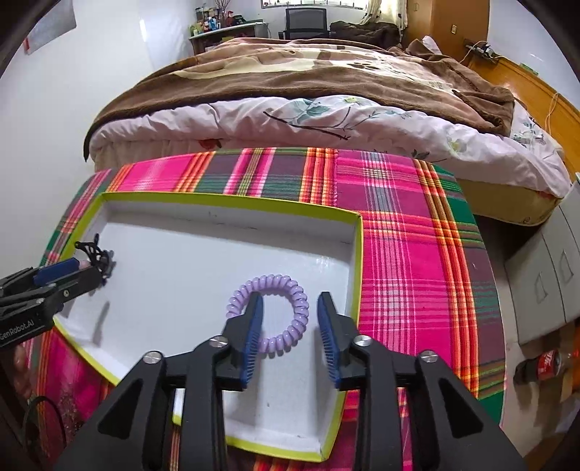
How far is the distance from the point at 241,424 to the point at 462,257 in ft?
0.71

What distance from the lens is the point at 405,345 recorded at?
0.13 m

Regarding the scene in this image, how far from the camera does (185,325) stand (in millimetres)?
140

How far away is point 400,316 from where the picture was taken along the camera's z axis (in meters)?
0.14

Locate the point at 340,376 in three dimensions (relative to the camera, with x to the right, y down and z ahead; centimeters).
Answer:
(1.9, 4.8, 6.8)

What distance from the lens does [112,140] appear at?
0.47 meters

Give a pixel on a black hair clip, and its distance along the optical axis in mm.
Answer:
(96,254), 154 mm

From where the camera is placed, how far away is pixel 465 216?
180 mm

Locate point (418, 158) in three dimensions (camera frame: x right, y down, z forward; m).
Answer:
(0.296, -0.193, 0.419)

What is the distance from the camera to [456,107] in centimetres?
48.4

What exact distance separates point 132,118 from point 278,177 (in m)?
0.60

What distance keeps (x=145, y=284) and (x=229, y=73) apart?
2.572ft

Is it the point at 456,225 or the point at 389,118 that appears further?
the point at 389,118

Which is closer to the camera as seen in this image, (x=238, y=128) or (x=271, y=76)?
(x=238, y=128)

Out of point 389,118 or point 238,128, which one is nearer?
point 389,118

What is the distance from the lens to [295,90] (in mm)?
465

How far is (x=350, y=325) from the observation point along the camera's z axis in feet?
0.31

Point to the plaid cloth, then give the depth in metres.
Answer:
(410, 232), 0.173 metres

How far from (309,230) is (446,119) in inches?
23.60

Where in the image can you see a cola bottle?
(544, 366)

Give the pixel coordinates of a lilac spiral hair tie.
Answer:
[270,313]
